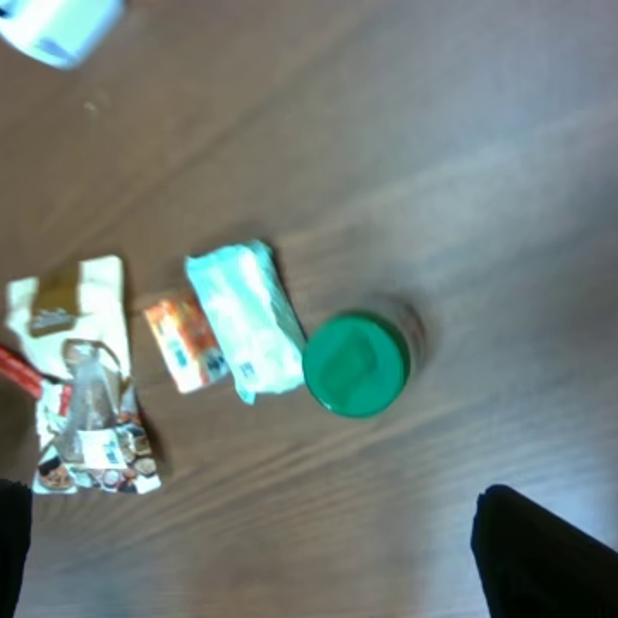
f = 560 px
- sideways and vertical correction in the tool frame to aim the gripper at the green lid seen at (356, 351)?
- right 2.4 inches; down 3.8 inches
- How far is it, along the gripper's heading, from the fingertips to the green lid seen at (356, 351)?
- 9.1 inches
